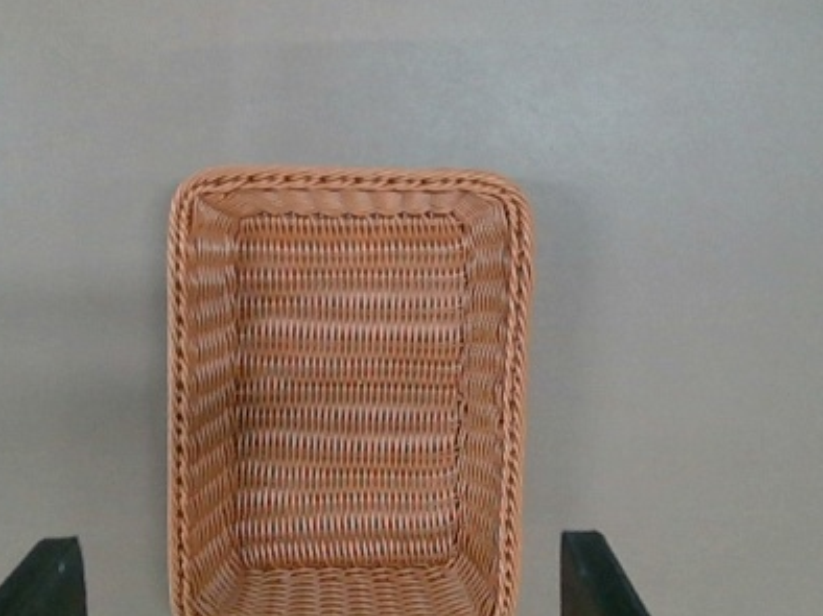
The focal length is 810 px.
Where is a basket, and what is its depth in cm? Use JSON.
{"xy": [351, 303], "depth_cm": 60.3}
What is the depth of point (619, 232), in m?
0.599
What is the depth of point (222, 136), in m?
0.598
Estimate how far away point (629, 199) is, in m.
0.597
